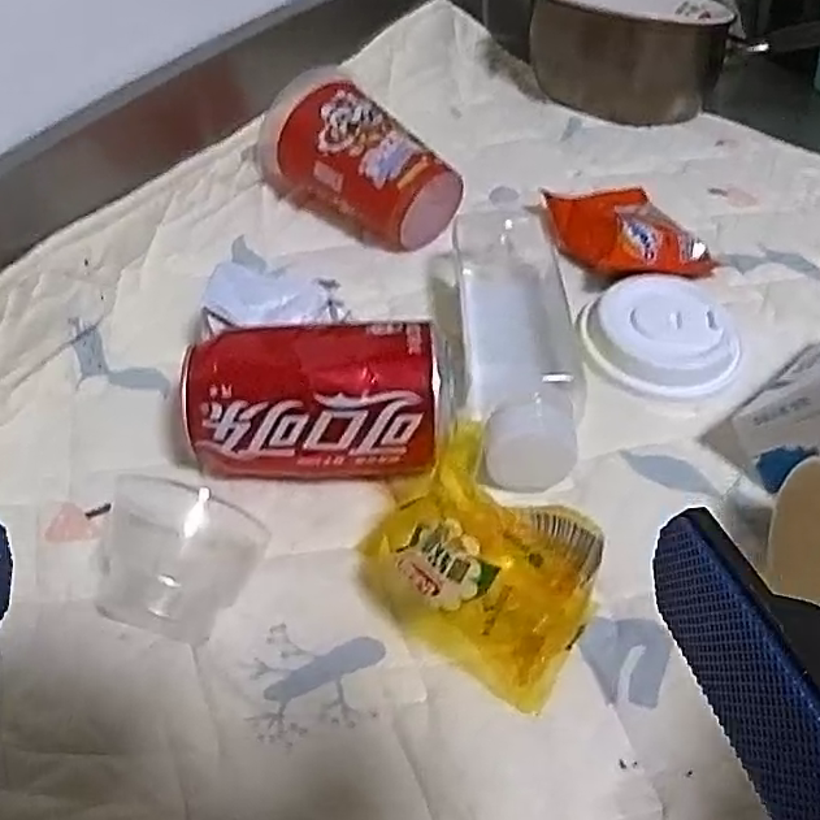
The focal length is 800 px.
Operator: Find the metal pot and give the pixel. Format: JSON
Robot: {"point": [624, 50]}
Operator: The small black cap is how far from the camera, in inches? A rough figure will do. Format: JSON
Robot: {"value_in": null}
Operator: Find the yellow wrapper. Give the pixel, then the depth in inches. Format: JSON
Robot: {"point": [487, 569], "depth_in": 10}
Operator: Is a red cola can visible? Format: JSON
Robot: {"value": true}
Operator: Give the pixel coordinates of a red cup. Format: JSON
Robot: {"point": [360, 159]}
